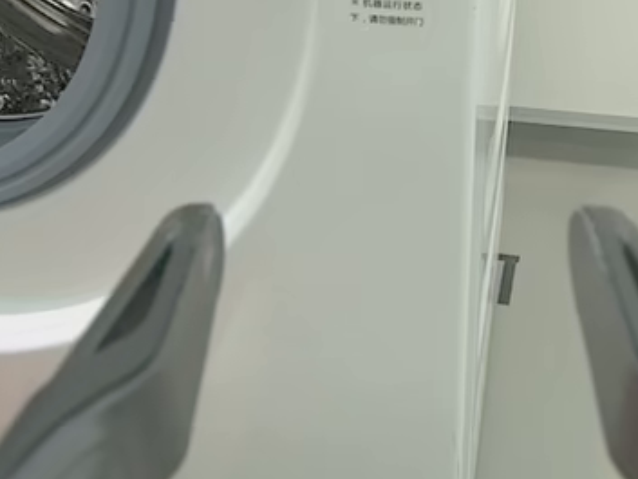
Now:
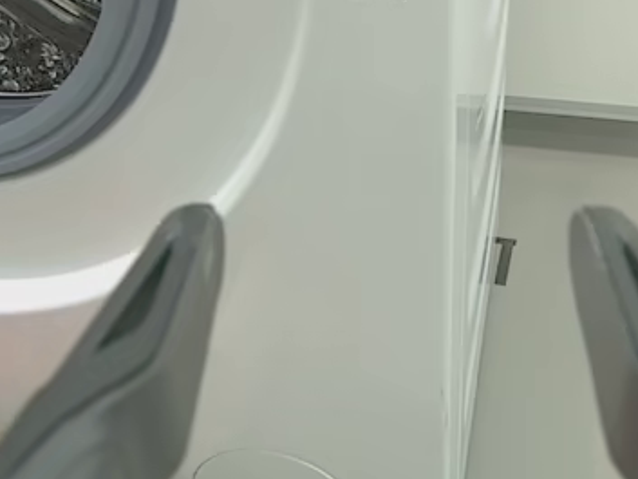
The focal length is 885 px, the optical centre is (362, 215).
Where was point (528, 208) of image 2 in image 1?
[528, 222]
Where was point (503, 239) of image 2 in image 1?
[505, 256]
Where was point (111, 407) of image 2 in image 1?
on the gripper
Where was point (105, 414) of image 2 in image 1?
on the gripper
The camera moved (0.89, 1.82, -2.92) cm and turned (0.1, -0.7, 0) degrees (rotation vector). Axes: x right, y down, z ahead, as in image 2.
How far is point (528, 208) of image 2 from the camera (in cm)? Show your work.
In image 1: (528, 222)
Lens distortion: small
With the camera's turn undone = (528, 222) rotated by (-0.1, 0.7, 0) degrees = (539, 224)
Shift in y = 224 - 208 = 16 px
Pixels from centre = 224 - 215 = 9 px
Depth = (focal length * move down - pixels from centre * move ahead) / shift = (885 * 1.82 - 9 * (-2.92)) / 16 = (1610.7 - (-26.28)) / 16 = 1636.98 / 16 = 102.3 cm
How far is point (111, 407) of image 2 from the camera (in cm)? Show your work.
In image 1: it moves with the camera, so can't triangulate
Depth: about 7.8 cm
